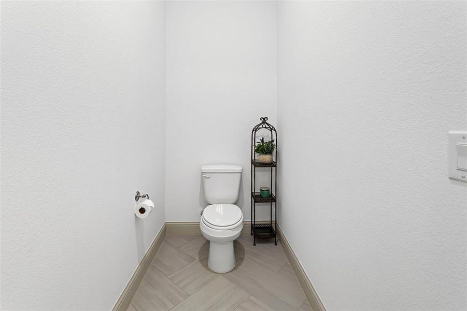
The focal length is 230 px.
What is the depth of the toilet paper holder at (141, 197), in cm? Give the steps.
Endpoints: (134, 196), (148, 196)
Actual size: about 9.7 cm
Apparent size = 148 - 134 = 14 px
Distance from the camera = focal length * actual size / apparent size = 230 * 9.7 / 14 = 159.4 cm
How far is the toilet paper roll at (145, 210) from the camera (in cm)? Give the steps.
Endpoints: (150, 199), (137, 217)
Actual size: about 14.2 cm
Apparent size = sqrt((150 - 137)^2 + (217 - 199)^2) = 22 px
Distance from the camera = focal length * actual size / apparent size = 230 * 14.2 / 22 = 148.5 cm
